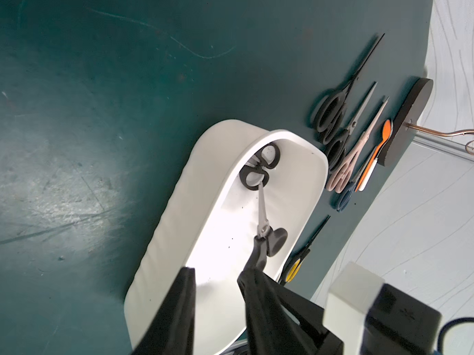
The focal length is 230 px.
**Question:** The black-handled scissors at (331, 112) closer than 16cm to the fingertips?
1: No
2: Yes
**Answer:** 1

